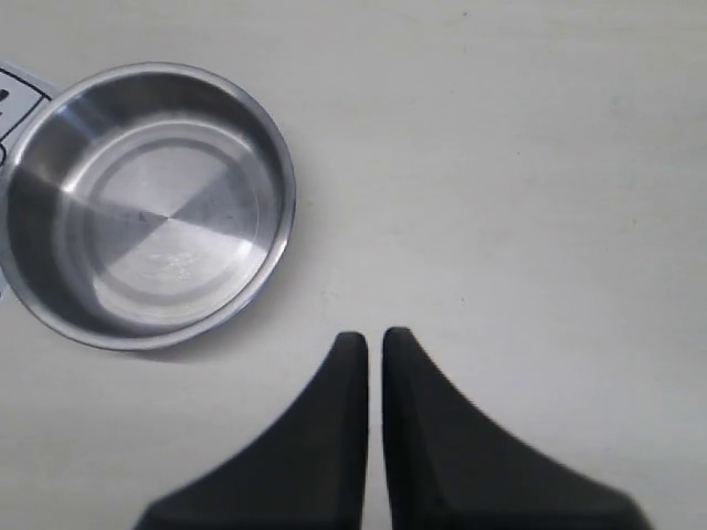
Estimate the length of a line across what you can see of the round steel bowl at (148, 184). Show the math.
Real size ≈ 17.6 cm
Edges: (147, 63), (147, 348)
Size in pixels = 348 - 63 = 285 px
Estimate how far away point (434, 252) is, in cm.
35.9
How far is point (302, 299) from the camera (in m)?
0.354
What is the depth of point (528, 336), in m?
0.345
